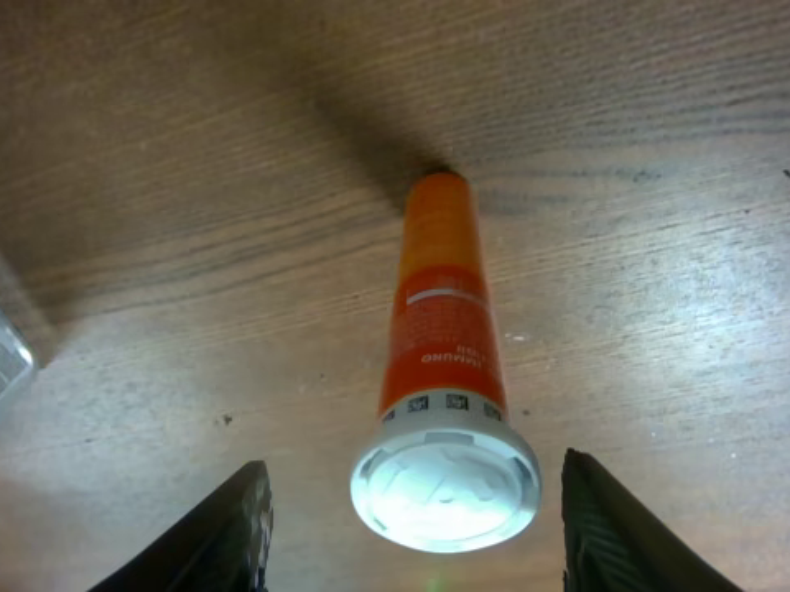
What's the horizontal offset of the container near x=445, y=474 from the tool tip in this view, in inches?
right 0.4 in

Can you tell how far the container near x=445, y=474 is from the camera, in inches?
approximately 3.7 in

